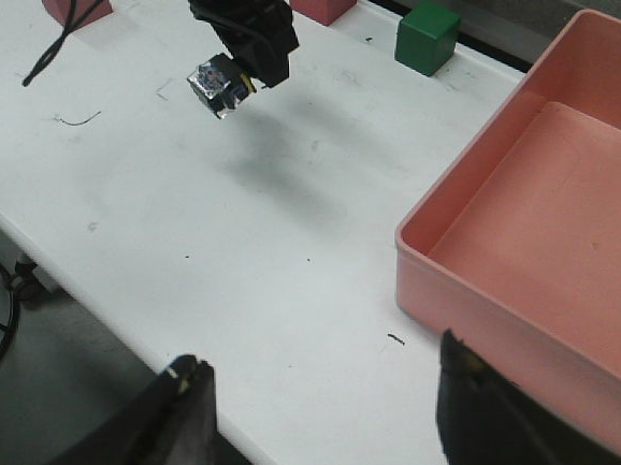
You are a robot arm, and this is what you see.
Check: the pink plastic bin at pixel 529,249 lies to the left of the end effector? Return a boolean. False
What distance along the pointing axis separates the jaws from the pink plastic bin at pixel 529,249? 13.0 in
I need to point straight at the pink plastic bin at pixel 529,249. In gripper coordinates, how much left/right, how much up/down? 7.1 in to the right; 3.7 in down
